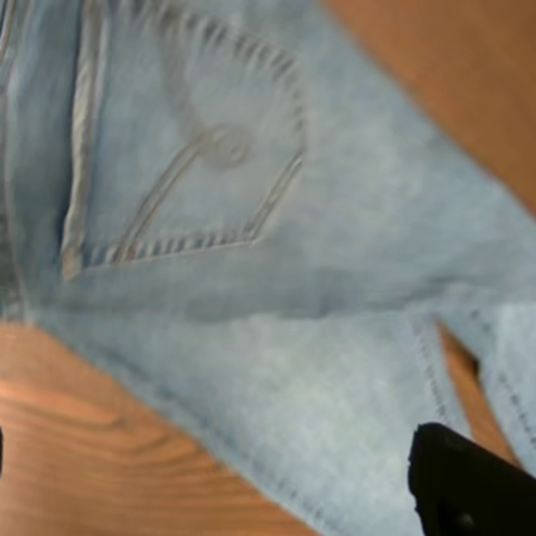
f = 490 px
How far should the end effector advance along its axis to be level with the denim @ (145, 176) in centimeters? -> I'd say 20.7 cm.
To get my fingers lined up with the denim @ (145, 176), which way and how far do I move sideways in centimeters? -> Probably 3.7 cm left.
